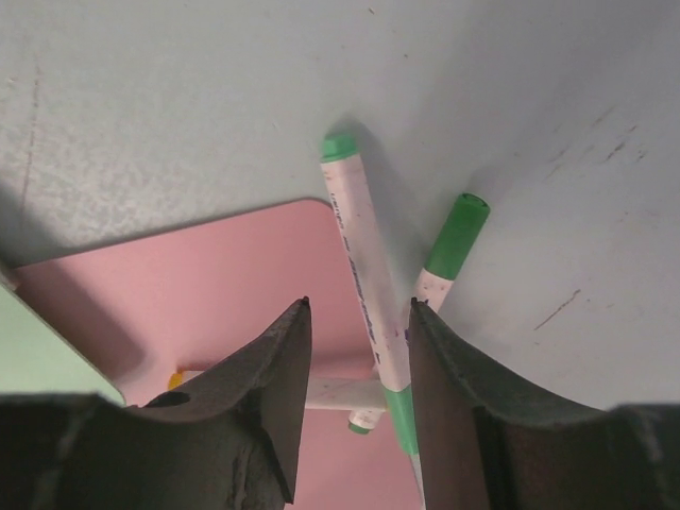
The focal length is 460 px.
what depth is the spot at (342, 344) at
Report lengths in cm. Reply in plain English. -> The estimated depth of the spot at (342, 344) from the camera is 19.7 cm.
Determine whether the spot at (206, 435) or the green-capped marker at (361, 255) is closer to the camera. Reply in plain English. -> Of the spot at (206, 435) and the green-capped marker at (361, 255), the lower depth value goes to the spot at (206, 435).
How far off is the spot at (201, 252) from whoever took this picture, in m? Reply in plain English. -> The camera is separated from the spot at (201, 252) by 0.173 m.
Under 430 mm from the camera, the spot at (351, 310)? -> Yes.
